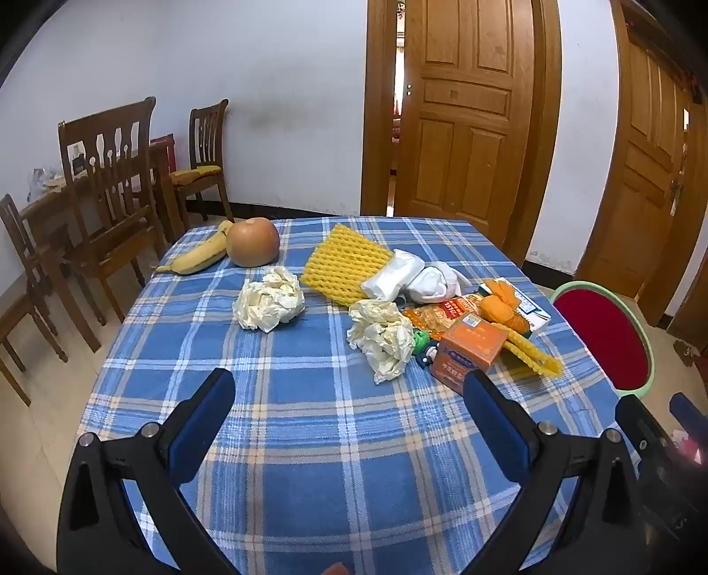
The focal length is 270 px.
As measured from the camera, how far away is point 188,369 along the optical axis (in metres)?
0.211

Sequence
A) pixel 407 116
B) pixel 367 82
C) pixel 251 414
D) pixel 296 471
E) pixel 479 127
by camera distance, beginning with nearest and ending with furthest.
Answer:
pixel 296 471
pixel 251 414
pixel 367 82
pixel 479 127
pixel 407 116

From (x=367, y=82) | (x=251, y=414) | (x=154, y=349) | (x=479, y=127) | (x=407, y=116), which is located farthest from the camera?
(x=407, y=116)

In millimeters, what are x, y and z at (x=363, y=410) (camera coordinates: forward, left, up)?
(195, -10, -90)

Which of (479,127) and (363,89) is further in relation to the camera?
(479,127)

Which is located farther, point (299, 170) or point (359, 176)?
point (299, 170)

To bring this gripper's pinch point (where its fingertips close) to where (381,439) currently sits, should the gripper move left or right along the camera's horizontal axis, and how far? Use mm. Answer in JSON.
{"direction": "right", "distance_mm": 22}

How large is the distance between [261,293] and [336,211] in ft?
4.724

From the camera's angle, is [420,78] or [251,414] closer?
[251,414]

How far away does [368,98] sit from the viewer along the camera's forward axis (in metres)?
1.121

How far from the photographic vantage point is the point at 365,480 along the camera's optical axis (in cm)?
15.0

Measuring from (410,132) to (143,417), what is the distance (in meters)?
1.794

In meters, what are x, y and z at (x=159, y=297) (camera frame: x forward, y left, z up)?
(0.290, 0.249, -0.006)

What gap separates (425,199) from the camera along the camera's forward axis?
165.3 cm

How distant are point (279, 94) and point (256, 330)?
5.248ft

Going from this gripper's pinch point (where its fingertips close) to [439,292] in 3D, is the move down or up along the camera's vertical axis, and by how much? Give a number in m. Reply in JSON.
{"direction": "up", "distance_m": 0.035}

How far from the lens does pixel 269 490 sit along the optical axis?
5.47 inches

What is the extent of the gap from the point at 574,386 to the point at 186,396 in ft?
1.215

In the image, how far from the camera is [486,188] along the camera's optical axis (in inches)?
54.27

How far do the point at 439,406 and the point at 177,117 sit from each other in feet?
8.001

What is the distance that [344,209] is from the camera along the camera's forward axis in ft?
5.163

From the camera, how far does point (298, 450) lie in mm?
166

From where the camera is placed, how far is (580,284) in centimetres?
35.7

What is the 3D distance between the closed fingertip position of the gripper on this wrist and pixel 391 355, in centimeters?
8.6

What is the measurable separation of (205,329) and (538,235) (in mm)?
1515

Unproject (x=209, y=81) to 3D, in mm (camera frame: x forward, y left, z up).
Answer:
(1271, 981, 1475)

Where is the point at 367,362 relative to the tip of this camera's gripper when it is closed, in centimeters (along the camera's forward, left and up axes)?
(10.1, -1.5, -2.6)
